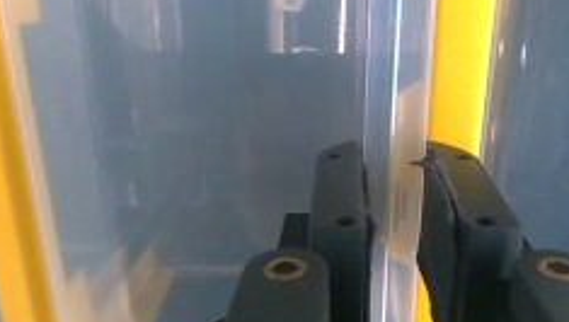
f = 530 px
How far away does the point at (1, 151) sit from the point where this was shot in cm?
Answer: 9.5 cm
How far away does the point at (30, 320) sit from the point where this was shot in cm?
Answer: 10.4 cm
How far away does the point at (262, 291) sit from the point where this was shot in cm?
Answer: 6.8 cm
How far away does the point at (383, 170) sit from the point where this was shot in cm?
Answer: 9.1 cm
How far away does the point at (407, 253) sit from the point where this was shot in cm?
Answer: 9.3 cm
How far away does the point at (325, 240) sit from the point where this was shot in cm?
Answer: 7.6 cm
